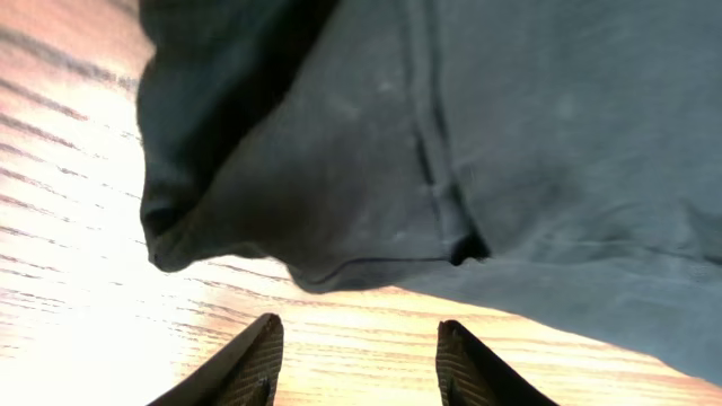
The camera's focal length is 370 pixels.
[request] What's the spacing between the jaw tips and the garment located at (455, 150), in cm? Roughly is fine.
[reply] 6 cm
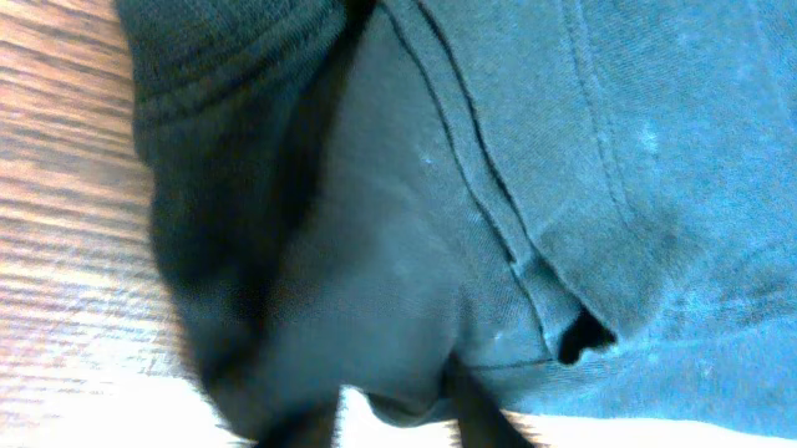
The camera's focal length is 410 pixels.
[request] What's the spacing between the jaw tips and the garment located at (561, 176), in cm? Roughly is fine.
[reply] 6 cm
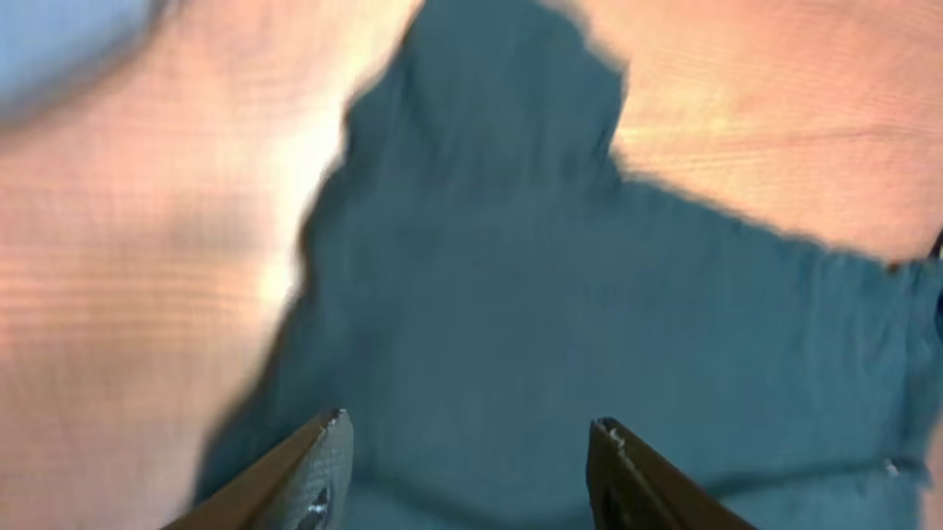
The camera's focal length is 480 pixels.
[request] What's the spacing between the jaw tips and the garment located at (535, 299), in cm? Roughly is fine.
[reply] 19 cm
